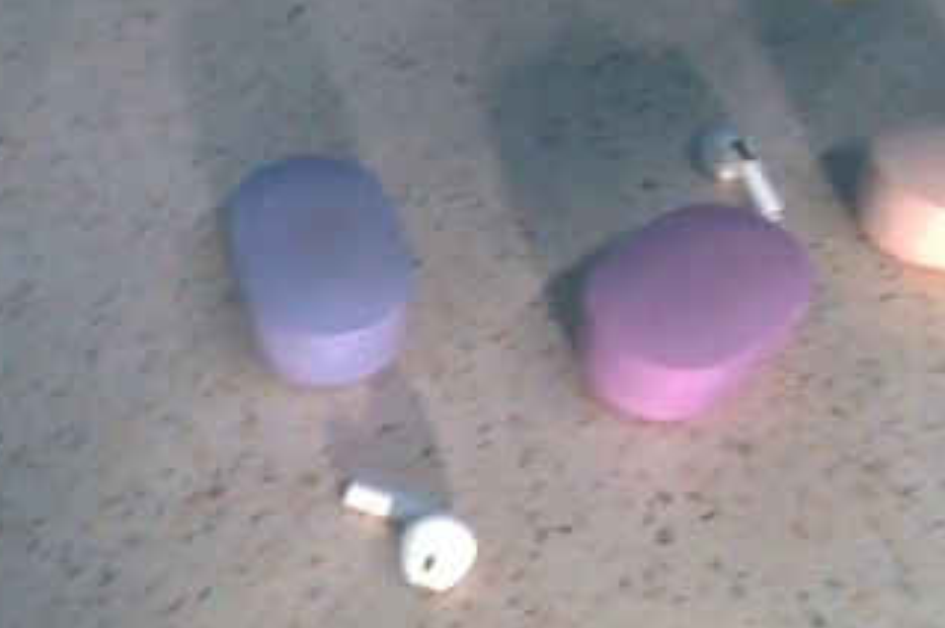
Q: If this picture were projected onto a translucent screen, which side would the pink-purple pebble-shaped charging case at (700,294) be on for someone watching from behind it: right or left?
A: Left
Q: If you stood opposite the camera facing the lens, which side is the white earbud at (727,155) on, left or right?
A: Left
